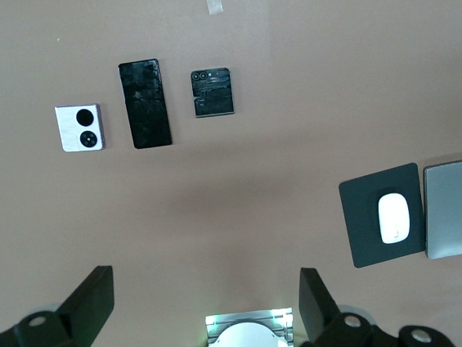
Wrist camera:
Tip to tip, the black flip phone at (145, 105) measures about 0.157 m.
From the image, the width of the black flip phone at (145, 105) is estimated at 0.072 m.
